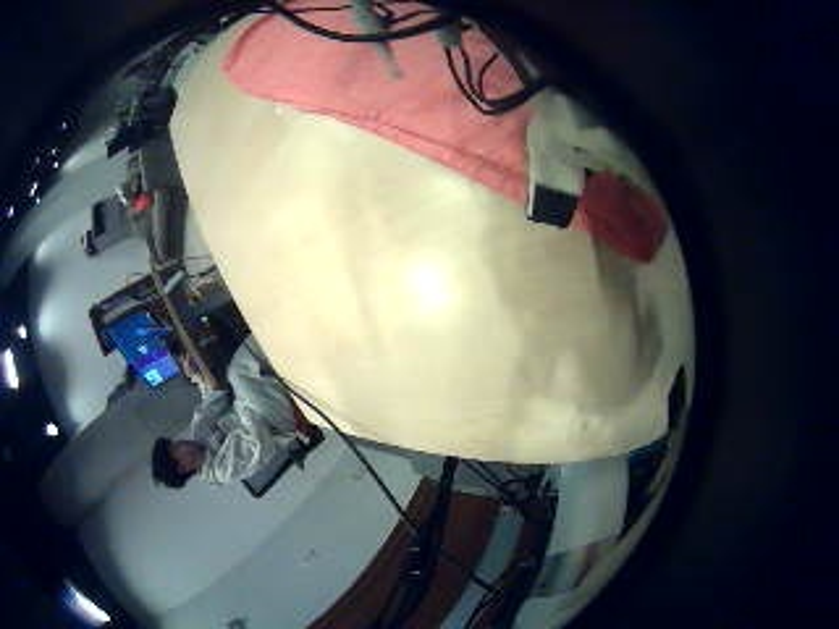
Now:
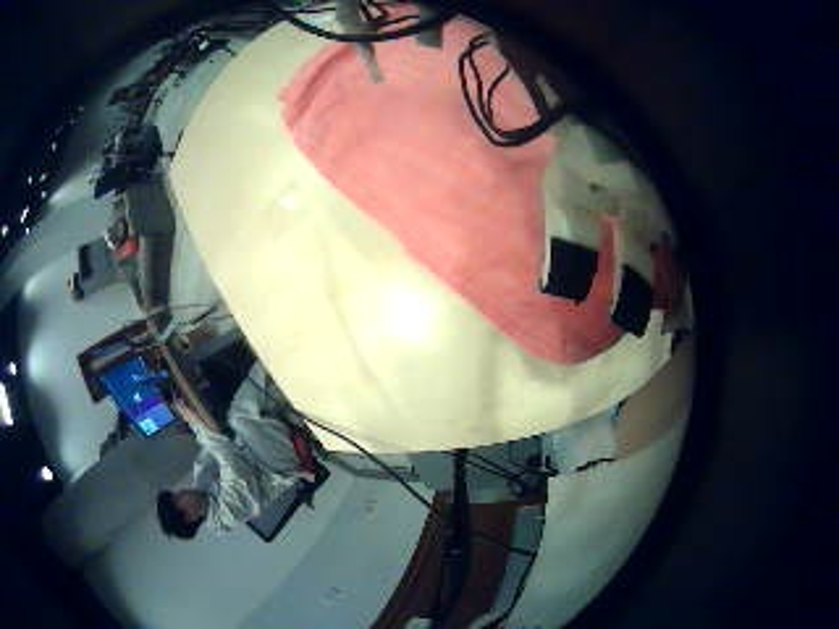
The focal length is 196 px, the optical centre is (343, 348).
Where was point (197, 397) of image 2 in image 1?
[198, 353]
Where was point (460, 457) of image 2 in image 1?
[448, 464]
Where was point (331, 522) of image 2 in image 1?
[321, 484]
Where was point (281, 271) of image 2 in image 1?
[256, 213]
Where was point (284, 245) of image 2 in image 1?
[259, 181]
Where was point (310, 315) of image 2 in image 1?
[286, 268]
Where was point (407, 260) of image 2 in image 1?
[408, 192]
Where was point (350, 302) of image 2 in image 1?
[328, 251]
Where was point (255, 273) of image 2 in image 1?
[233, 218]
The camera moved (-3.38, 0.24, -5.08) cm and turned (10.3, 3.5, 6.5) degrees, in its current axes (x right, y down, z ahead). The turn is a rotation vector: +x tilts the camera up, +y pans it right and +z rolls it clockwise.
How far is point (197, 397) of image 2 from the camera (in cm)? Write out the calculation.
Match in image 1: (198, 353)
Lens distortion: too large to triangulate
Estimated depth: about 79.0 cm
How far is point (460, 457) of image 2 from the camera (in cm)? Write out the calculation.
Match in image 1: (448, 464)
Lens distortion: too large to triangulate
Estimated depth: about 21.8 cm
